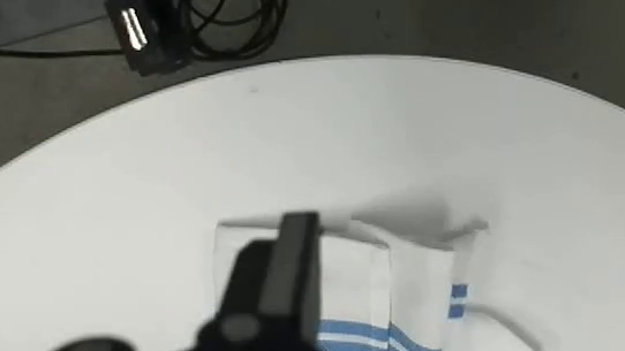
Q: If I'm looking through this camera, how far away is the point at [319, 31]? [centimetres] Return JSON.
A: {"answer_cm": 131.2}
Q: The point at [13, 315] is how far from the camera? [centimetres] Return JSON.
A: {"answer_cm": 60.1}
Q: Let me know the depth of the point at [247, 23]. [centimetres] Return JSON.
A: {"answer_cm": 129.5}
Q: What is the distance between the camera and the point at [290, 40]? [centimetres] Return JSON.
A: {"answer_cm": 131.0}
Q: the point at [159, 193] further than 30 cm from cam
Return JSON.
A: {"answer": true}
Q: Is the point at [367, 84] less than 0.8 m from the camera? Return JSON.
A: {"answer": true}
